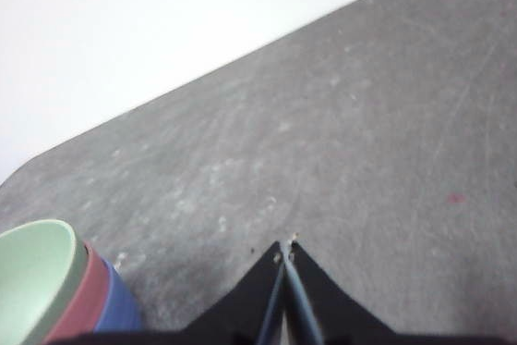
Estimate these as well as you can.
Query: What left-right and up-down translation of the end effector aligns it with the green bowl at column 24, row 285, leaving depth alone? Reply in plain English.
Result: Relative to where the gripper currently aims, the green bowl at column 24, row 285 lies 0.194 m to the left and 0.118 m down.
